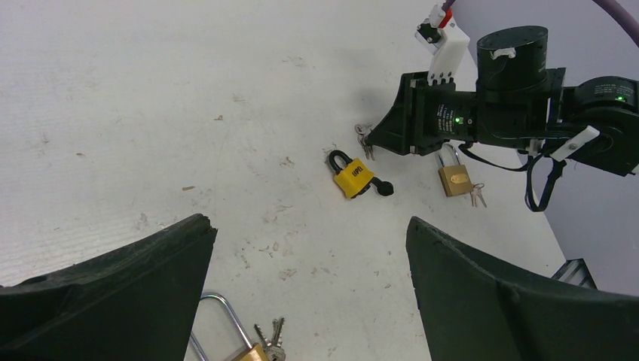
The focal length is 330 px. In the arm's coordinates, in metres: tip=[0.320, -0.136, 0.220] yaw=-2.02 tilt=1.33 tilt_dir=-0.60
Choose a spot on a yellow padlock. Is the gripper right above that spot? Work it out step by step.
Yellow padlock: at (353, 178)
Going straight down, the gripper lands at: (199, 272)
Error right in the picture ≈ 0.166 m
Error up in the picture ≈ 0.128 m
Picture right, in the arm's axes = (cos(yaw), sin(yaw)) = (cos(-2.02), sin(-2.02)) = (-0.434, -0.901)
Picture up, in the arm's axes = (-sin(yaw), cos(yaw)) = (0.901, -0.434)
Move = error right × picture right + error up × picture up = 0.166 × (-0.434, -0.901) + 0.128 × (0.901, -0.434) = (0.043, -0.205) m
Goal = tip + move = (0.320, -0.136) + (0.043, -0.205) = (0.363, -0.341) m
Length of the move = √(0.043² + (-0.205)²) = 0.209 m
Lined up (within 0.02 m)? 0.209 ≥ 0.02, so no
